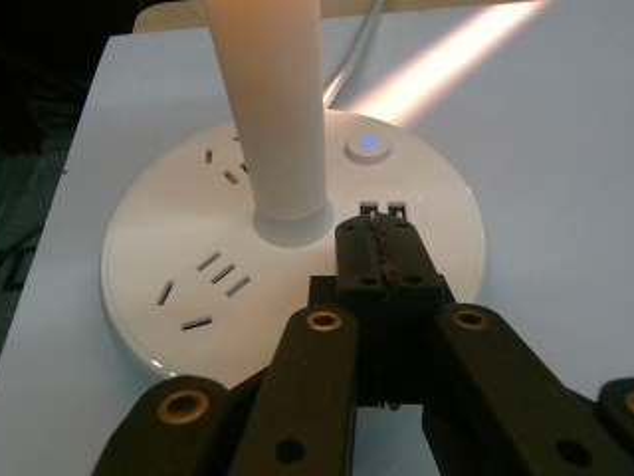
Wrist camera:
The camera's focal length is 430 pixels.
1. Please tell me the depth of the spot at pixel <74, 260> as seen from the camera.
16.9 cm.
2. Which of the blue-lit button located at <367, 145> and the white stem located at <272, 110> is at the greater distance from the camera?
The blue-lit button.
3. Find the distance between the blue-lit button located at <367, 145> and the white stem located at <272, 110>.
6.2 cm.
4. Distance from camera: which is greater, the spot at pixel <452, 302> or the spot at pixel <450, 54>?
The spot at pixel <450, 54>.
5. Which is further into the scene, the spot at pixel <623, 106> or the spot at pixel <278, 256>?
The spot at pixel <623, 106>.
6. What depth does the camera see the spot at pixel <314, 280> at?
9.4 cm.
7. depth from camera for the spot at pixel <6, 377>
14.1 cm.
